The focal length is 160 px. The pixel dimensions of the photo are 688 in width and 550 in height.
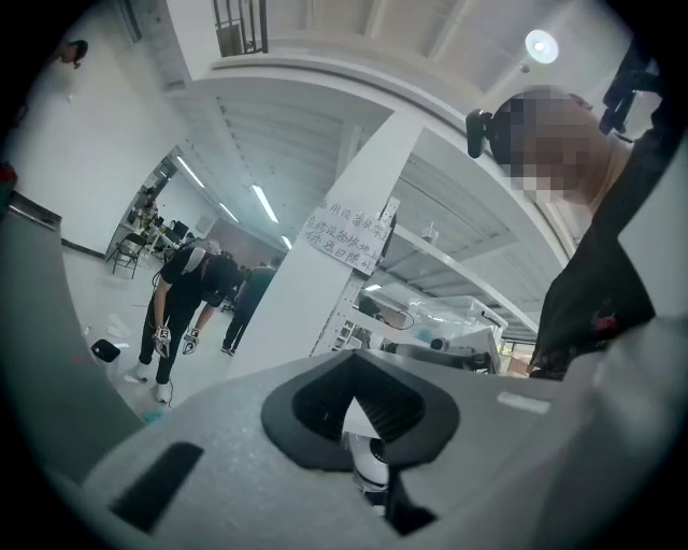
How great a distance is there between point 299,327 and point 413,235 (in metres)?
0.612

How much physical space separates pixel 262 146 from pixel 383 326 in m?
2.791

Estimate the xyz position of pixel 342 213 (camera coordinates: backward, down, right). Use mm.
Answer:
(-571, -216, -17)

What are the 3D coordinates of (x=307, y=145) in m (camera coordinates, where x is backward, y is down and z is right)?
(-1.635, -1.528, -0.469)

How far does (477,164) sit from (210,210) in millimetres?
6584

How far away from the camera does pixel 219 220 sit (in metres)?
4.363

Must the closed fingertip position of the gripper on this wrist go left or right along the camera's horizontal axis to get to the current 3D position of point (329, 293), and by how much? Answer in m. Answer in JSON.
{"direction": "left", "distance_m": 0.065}

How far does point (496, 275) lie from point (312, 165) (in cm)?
315.5

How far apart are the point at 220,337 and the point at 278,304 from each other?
2.827 metres

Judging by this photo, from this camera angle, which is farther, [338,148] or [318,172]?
[318,172]

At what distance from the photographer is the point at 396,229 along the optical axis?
70.4 centimetres

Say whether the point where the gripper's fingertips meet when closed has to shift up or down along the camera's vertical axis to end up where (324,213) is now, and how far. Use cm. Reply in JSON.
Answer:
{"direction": "up", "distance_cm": 26.6}

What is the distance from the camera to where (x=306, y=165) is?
196.6cm

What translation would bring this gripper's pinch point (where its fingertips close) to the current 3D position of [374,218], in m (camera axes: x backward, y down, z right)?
(-0.488, -0.260, 0.097)

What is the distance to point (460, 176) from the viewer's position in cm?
97.4

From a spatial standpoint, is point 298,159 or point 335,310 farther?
point 298,159

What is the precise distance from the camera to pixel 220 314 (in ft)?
10.161

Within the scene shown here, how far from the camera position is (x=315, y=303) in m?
0.504

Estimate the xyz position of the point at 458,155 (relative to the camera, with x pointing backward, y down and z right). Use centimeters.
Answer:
(-84.5, -80.9, 76.5)

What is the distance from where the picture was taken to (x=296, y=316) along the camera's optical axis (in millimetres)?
485

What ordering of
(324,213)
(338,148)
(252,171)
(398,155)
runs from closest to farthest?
1. (324,213)
2. (398,155)
3. (338,148)
4. (252,171)

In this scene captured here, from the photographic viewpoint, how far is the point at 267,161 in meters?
2.178

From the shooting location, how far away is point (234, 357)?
42.6 centimetres

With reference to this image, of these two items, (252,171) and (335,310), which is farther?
(252,171)

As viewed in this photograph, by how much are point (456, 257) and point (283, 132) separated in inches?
111.34

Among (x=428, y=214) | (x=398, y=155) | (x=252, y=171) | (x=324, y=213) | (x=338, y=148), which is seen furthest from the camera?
(x=252, y=171)

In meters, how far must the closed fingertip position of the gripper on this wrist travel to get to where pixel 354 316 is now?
0.506
